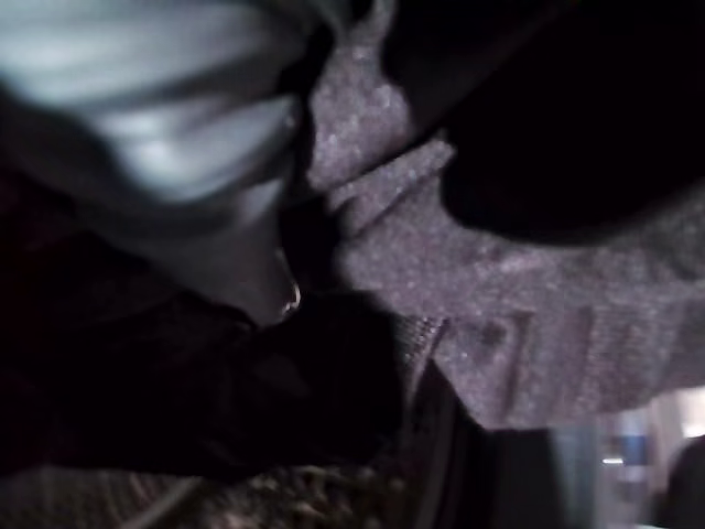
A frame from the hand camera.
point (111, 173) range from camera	6.6 cm
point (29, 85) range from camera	5.6 cm
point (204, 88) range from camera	6.1 cm
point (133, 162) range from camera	6.4 cm
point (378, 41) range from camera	6.3 cm
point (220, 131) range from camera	6.6 cm
